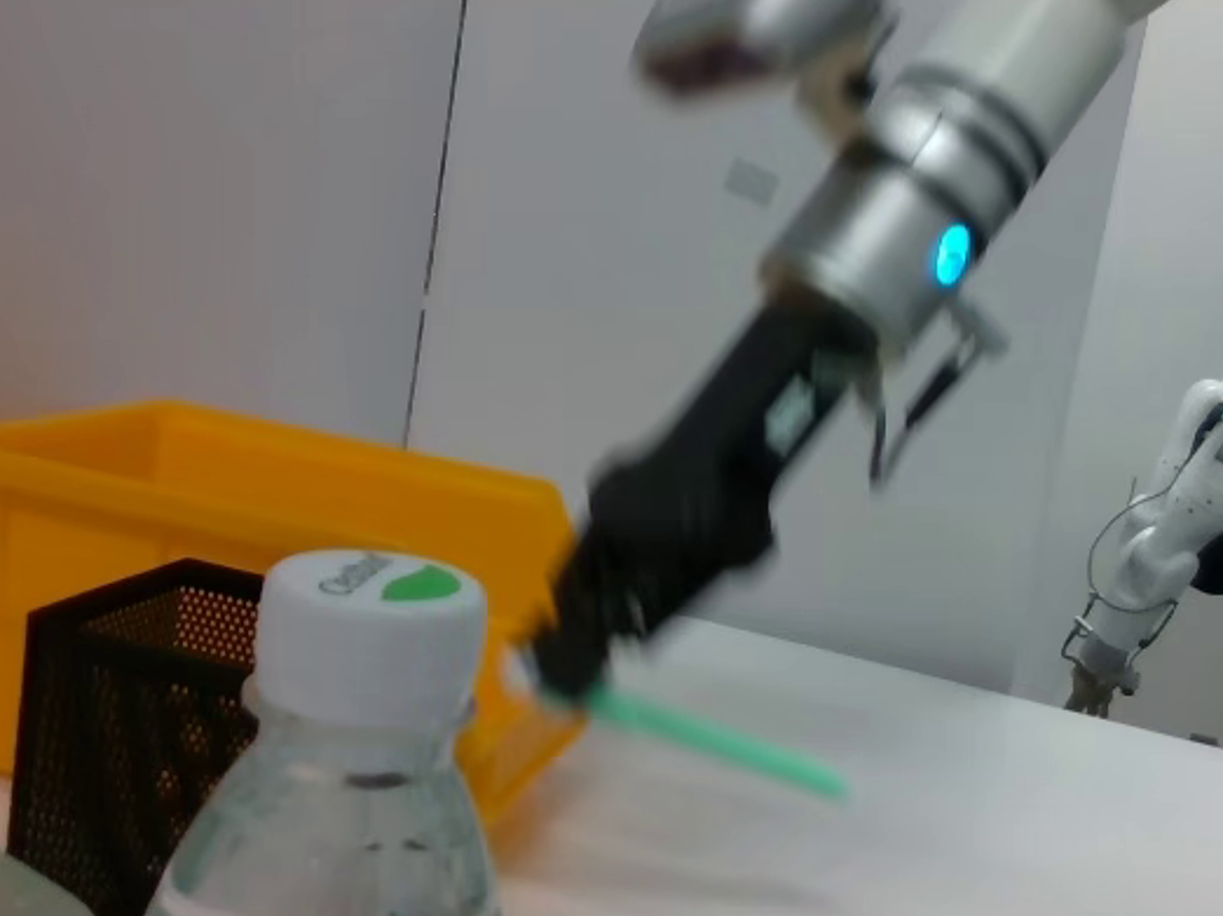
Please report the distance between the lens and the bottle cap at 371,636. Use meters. approx. 0.191 m
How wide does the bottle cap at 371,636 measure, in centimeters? approx. 3.0 cm
